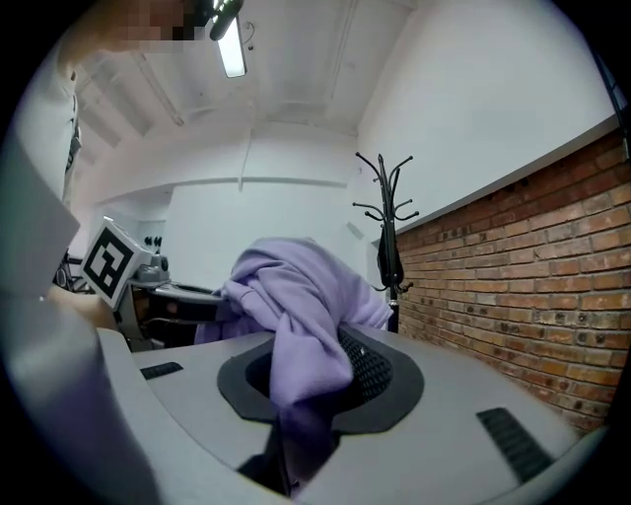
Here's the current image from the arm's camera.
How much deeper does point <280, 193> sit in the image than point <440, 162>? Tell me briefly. Around 0.98 m, I think.
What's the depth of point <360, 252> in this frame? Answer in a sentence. The depth is 1.51 m.
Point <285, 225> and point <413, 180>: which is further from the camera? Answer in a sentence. Point <285, 225> is more distant.
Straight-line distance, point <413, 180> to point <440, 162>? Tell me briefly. 0.23 m
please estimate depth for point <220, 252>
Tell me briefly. About 1.37 m.
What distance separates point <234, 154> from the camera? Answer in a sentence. I'd say 1.52 m.
